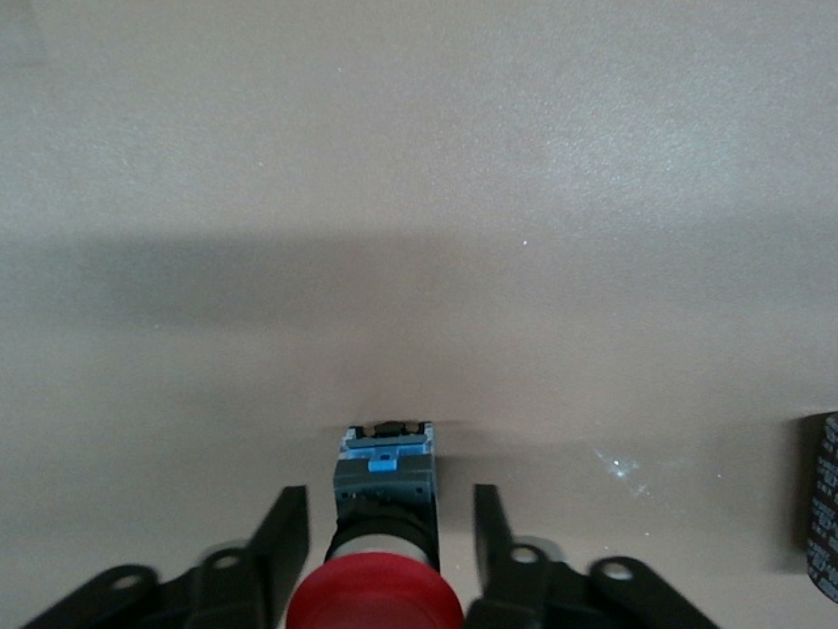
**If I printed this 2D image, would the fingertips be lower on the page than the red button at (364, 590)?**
no

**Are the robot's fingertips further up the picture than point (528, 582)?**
yes

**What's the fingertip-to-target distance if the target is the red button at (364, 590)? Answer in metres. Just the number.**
0.058

